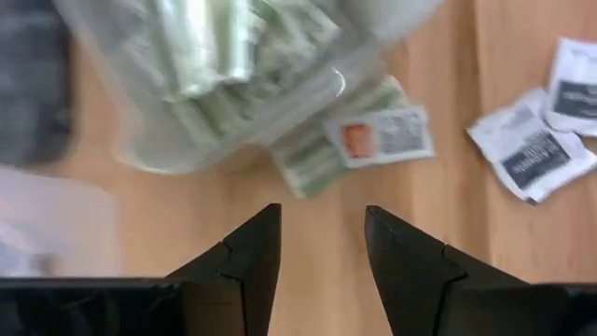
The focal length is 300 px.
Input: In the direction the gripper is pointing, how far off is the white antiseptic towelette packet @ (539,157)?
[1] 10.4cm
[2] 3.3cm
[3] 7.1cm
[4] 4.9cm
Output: 3
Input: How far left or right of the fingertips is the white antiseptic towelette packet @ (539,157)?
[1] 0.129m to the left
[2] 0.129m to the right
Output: 2
